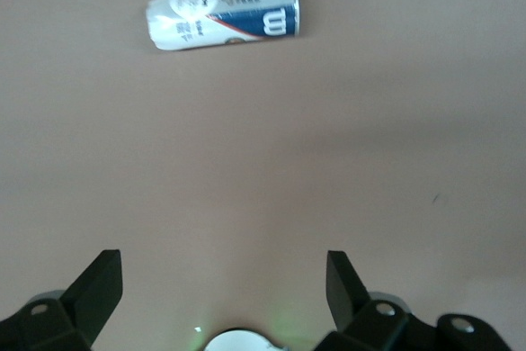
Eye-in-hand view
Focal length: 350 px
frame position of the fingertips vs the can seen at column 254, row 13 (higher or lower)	Lower
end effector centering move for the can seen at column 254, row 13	Right 0.021 m, up 0.205 m
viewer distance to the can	0.472 m
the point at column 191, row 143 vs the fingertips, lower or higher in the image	Higher
